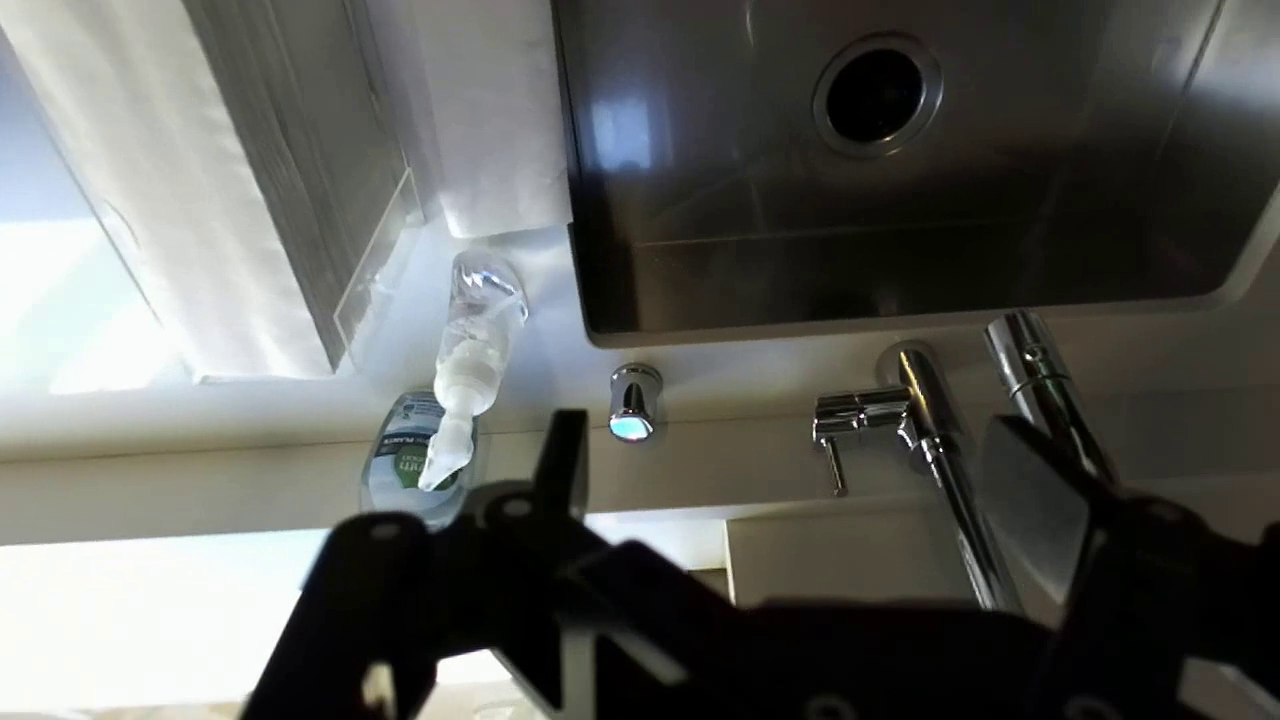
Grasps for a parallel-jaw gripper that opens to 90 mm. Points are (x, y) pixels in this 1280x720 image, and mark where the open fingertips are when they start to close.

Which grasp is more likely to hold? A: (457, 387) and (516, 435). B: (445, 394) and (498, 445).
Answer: B

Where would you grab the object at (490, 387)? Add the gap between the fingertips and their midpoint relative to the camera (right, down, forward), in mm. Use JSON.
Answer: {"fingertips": [[416, 420], [489, 419]], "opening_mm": 47, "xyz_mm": [-126, 37, 480]}

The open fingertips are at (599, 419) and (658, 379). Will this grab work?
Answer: Yes

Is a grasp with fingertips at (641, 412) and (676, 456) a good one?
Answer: No

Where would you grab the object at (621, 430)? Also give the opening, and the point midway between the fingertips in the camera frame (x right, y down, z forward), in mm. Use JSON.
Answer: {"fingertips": [[588, 405], [675, 396]], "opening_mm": 78, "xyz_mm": [-12, 33, 647]}

